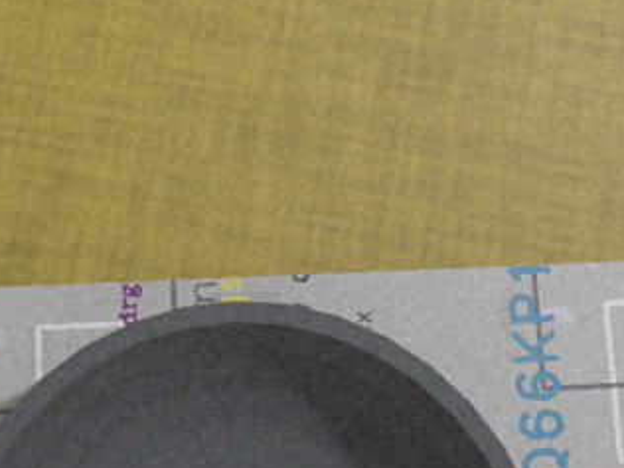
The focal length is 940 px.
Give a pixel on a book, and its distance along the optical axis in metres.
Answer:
(553, 360), 0.162 metres

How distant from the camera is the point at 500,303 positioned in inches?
6.38

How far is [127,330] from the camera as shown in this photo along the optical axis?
13.0cm

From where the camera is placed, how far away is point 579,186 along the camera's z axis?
17.7 cm

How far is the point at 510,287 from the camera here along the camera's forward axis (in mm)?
162

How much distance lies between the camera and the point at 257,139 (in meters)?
0.172

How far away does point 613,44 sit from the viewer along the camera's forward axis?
0.593ft
